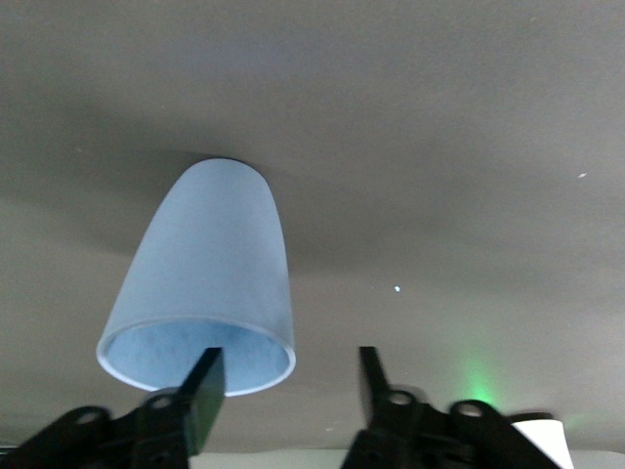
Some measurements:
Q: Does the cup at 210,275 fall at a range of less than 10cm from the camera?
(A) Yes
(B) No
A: (B)
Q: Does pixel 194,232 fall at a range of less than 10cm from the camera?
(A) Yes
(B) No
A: (B)
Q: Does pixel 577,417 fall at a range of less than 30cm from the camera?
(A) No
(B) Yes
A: (A)
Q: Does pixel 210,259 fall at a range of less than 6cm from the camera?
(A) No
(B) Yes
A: (A)
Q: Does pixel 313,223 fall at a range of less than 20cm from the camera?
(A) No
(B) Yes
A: (A)
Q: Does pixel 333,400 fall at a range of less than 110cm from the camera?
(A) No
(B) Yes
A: (B)
